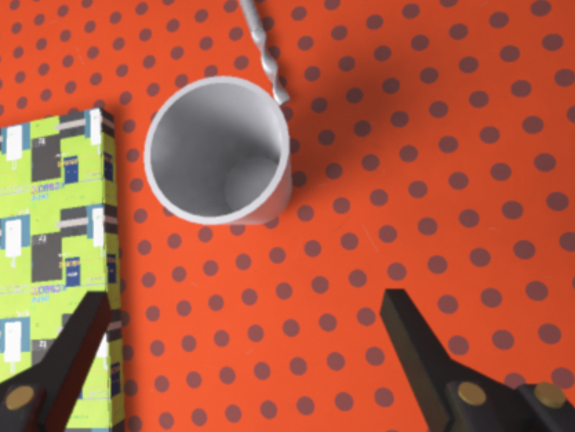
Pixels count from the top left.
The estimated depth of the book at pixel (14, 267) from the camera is 249 millimetres.
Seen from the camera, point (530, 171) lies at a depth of 230 millimetres.
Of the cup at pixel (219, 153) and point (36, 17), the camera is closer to the cup at pixel (219, 153).
